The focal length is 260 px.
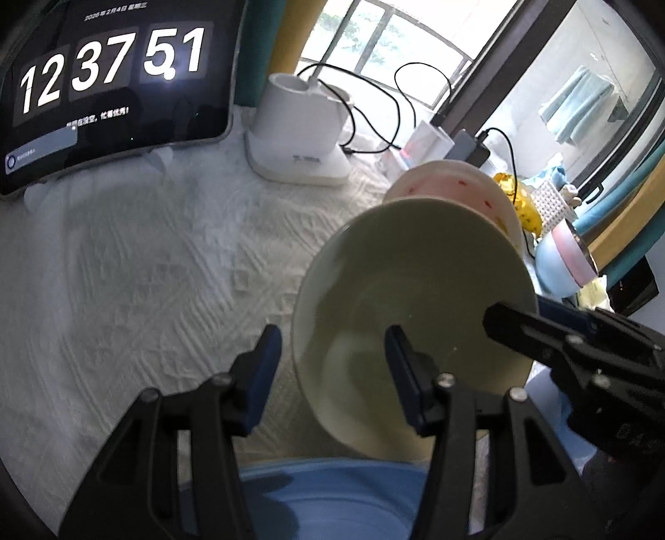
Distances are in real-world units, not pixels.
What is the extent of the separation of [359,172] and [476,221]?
184 millimetres

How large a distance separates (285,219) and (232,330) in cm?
9.3

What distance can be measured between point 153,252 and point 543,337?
209 mm

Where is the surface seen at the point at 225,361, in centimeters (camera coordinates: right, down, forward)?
(-5.6, 4.9, 12.0)

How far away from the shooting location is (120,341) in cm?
9.8

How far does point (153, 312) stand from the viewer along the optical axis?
115 millimetres

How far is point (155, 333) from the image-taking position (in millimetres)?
110

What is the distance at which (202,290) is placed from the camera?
0.134 meters

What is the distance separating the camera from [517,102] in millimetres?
1402

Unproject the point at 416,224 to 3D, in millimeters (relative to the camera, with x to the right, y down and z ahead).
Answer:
(39, -20, 111)

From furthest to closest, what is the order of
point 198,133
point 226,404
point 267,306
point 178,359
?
point 198,133 > point 267,306 > point 178,359 > point 226,404

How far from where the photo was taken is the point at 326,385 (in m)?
0.100

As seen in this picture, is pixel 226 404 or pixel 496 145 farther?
pixel 496 145

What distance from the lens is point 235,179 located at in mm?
187

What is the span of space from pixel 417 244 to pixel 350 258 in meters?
0.036

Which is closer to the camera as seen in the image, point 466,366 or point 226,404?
point 226,404

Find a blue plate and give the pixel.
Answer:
(332, 499)

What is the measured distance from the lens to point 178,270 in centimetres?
13.3
